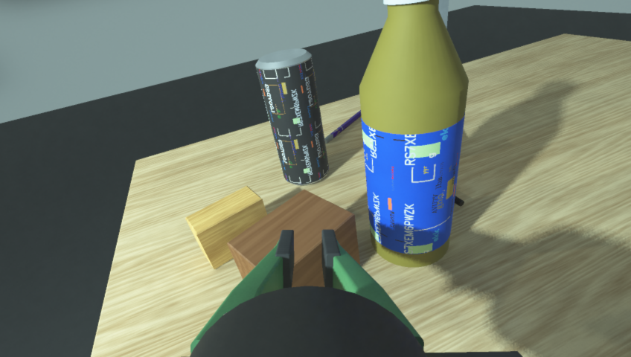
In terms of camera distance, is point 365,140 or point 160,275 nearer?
point 365,140

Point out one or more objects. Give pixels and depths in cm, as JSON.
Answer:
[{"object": "can", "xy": [294, 114], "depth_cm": 29.7}, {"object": "pencil", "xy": [342, 127], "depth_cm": 43.9}, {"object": "block", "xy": [307, 236], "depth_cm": 20.3}, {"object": "bottle", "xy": [412, 134], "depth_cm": 17.5}]

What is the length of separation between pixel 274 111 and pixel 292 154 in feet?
0.154

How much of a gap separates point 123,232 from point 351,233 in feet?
0.827

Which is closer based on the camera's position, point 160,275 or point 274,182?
point 160,275

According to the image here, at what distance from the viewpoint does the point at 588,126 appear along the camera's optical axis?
358 millimetres

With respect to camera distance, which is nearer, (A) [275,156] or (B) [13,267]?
(A) [275,156]

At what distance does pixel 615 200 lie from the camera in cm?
26.1

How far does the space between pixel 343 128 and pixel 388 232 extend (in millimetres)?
239

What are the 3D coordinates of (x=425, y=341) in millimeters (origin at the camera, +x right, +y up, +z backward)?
(68, -100, -192)

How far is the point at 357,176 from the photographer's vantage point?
347 millimetres

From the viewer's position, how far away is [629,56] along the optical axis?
50.2cm

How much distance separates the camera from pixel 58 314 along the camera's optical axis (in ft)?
4.115

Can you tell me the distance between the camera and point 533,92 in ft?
1.476

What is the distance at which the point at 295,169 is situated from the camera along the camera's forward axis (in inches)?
13.08

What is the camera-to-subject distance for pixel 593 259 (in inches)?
8.66

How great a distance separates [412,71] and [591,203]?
0.721ft

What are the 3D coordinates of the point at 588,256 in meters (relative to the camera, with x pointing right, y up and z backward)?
(0.193, -0.055, -0.223)
